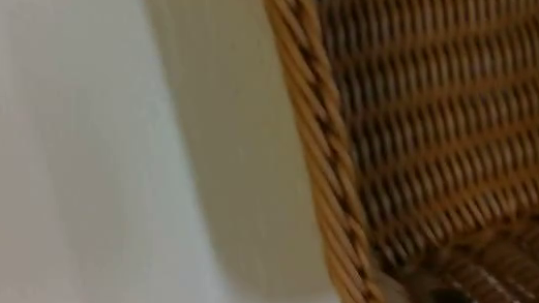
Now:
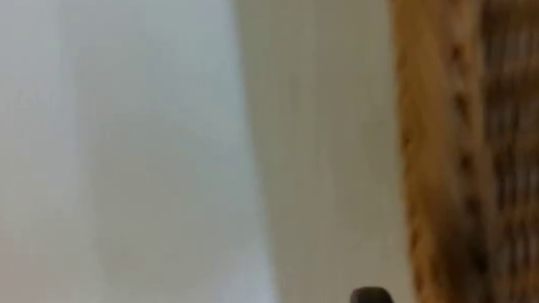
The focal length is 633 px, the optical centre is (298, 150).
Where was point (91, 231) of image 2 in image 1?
[23, 63]
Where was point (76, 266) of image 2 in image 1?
[13, 91]
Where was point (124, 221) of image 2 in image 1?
[51, 55]
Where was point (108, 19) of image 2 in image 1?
out of view
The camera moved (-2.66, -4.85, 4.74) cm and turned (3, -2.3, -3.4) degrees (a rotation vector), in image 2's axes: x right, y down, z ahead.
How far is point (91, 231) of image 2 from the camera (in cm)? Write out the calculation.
In image 1: (23, 63)
Lens distortion: small
Corrected for the turn = (23, 63) rotated by (-3, 2.3, 3.4) degrees = (59, 83)
Shift in y = 83 - 231 = -148 px
Pixels from centre = 83 - 150 = -67 px
Depth = (focal length · move down - pixels from centre · move ahead) / shift = (633 · (-4.85) - (-67) · 4.74) / (-148) = (-3070.05 - (-317.58)) / (-148) = -2752.47 / (-148) = 18.6 cm
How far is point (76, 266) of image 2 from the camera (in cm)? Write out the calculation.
In image 1: (13, 91)
Lens distortion: small
Corrected for the turn = (13, 91) rotated by (-3, 2.3, 3.4) degrees = (47, 109)
Shift in y = 109 - 266 = -157 px
Pixels from centre = 109 - 150 = -41 px
Depth = (focal length · move down - pixels from centre · move ahead) / shift = (633 · (-4.85) - (-41) · 4.74) / (-157) = (-3070.05 - (-194.34)) / (-157) = -2875.71 / (-157) = 18.3 cm
